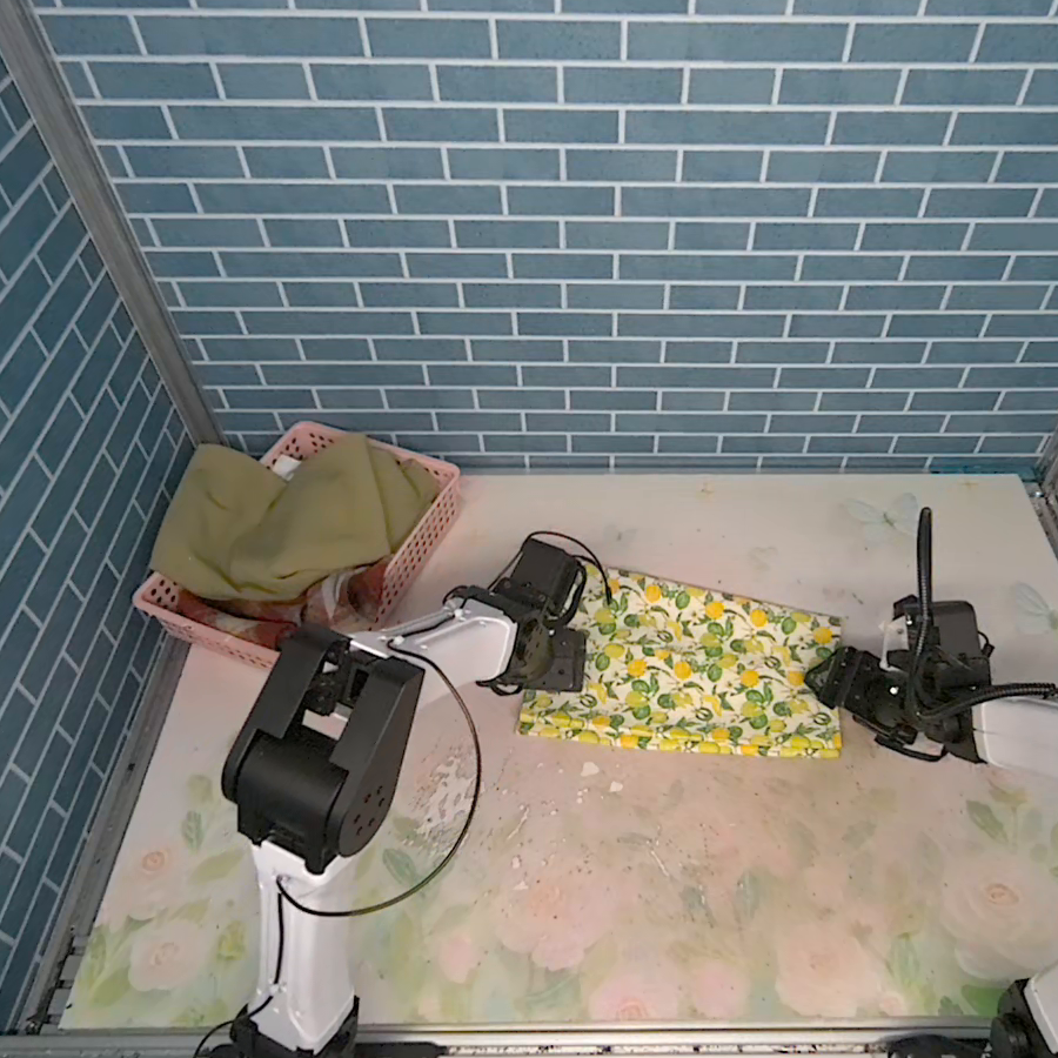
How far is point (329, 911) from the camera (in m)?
0.597
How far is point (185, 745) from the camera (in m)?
0.965
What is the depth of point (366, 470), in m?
1.066
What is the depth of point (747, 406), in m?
1.190
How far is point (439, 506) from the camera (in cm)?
111.1
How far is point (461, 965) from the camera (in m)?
0.824
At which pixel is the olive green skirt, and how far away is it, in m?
(229, 524), 1.088 m
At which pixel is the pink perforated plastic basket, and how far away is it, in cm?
(153, 597), 102.2 cm
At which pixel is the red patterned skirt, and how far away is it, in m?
(346, 600), 0.946 m
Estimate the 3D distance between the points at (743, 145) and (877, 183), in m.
0.160
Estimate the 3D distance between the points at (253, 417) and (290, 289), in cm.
23.0
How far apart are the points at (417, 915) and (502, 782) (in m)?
0.156
